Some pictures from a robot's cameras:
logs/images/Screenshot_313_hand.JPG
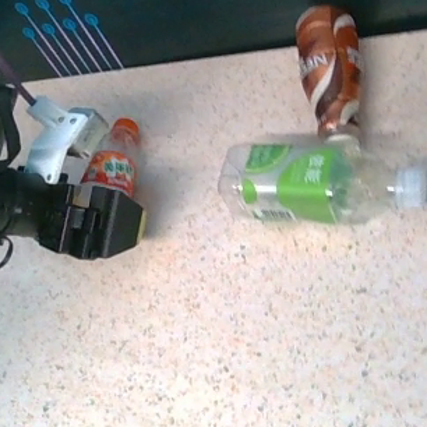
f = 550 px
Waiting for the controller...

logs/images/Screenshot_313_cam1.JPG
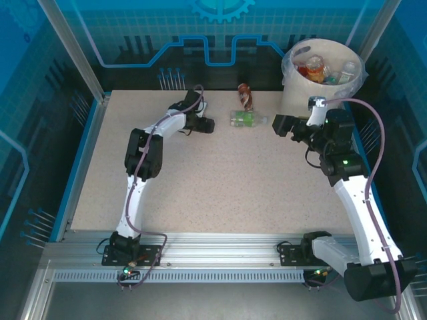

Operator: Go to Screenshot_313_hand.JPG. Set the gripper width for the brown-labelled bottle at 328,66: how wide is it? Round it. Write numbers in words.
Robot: Two inches.
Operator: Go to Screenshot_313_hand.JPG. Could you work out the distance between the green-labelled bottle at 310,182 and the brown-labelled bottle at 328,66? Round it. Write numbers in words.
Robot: Five inches.
